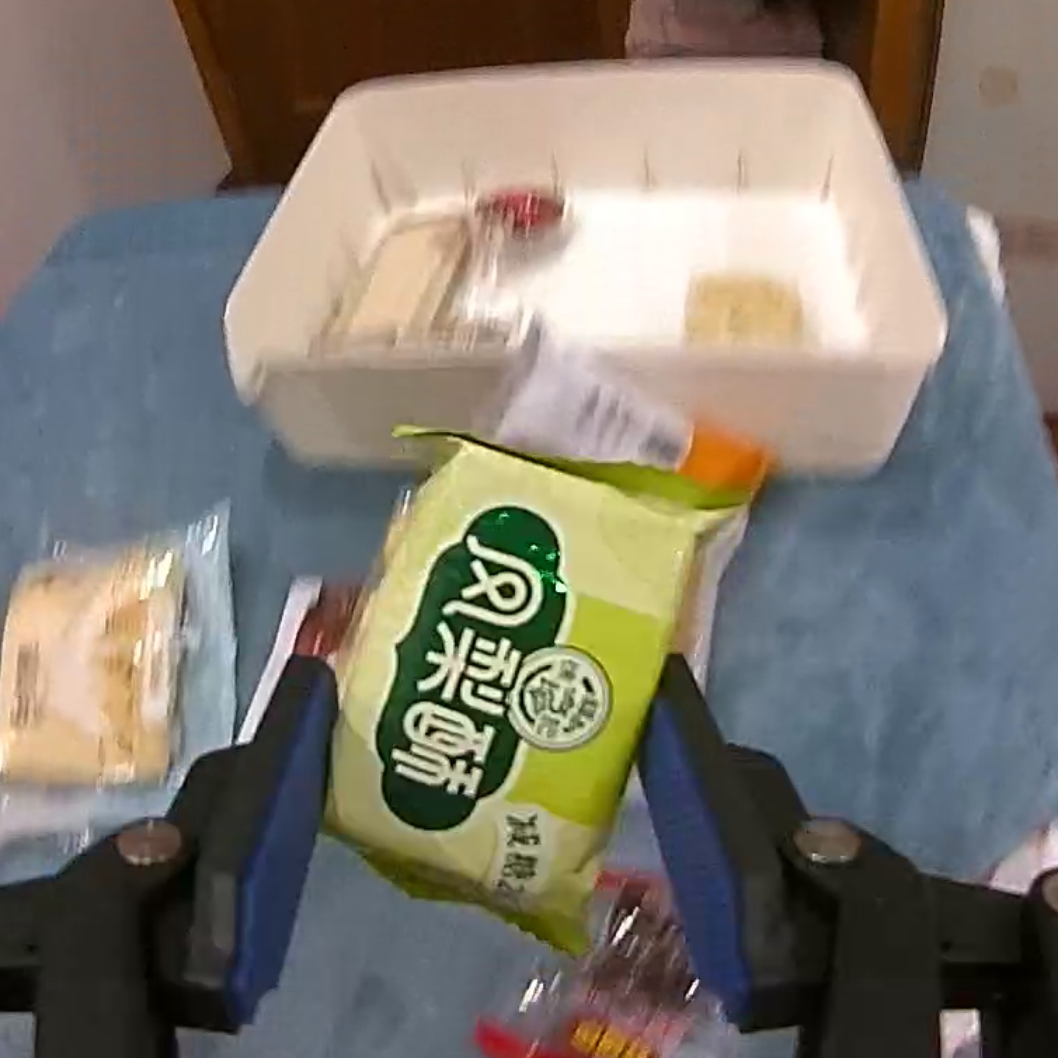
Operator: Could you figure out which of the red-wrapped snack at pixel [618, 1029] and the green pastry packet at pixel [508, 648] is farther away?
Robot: The red-wrapped snack.
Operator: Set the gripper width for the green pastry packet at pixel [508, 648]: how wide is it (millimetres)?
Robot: 41 mm.
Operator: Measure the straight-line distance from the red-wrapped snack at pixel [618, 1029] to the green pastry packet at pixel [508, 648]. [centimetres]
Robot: 20.8 cm.
